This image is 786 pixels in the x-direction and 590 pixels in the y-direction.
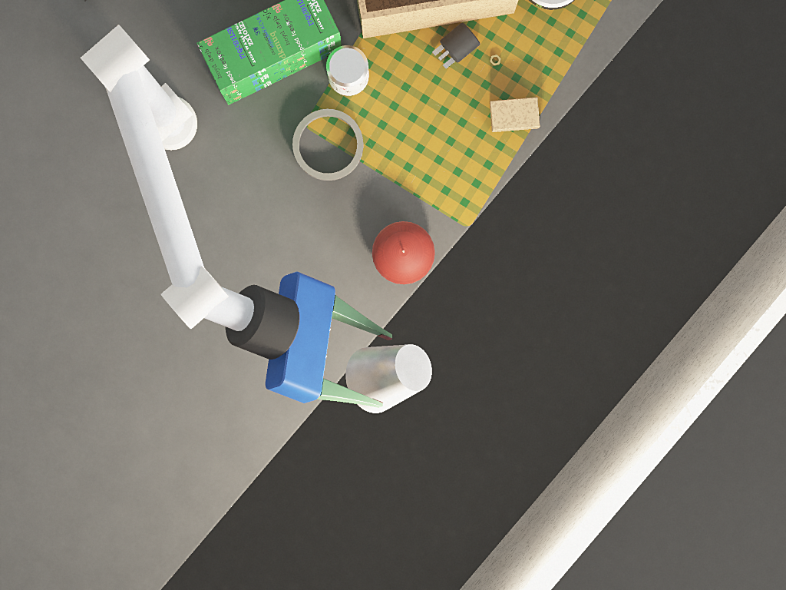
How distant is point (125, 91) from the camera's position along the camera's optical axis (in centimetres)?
360.6

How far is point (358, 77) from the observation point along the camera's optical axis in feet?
13.384

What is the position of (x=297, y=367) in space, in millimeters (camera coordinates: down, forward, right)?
(84, 3737, -111)

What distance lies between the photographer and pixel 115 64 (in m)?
3.592

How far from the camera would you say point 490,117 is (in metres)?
4.207

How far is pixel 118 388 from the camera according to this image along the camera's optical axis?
4203 mm

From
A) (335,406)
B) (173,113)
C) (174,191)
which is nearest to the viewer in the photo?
(174,191)

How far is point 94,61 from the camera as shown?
3592 mm

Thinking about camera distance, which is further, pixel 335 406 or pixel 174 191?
pixel 335 406

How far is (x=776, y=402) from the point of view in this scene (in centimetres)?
508.1

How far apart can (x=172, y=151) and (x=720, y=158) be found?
119.3 cm

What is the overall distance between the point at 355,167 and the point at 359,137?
0.042m

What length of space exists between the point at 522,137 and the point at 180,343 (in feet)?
1.708

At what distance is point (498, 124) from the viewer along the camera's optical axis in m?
4.178

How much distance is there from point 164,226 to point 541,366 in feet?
5.019

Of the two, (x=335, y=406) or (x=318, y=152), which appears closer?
(x=318, y=152)

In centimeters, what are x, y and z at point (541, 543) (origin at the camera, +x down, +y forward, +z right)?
(33.4, 433.5, 20.0)

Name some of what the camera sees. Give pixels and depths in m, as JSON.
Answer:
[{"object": "cup", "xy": [388, 373], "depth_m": 3.811}, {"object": "box", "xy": [269, 46], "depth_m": 4.005}]
